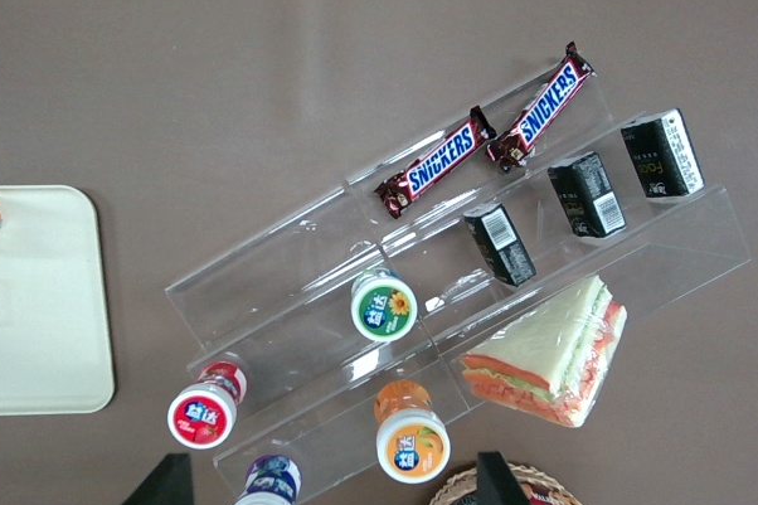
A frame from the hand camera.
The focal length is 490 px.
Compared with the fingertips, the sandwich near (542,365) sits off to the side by 0.134 m right.
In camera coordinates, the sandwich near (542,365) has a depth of 0.351 m.
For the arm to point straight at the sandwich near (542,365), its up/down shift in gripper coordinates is 0.026 m down.
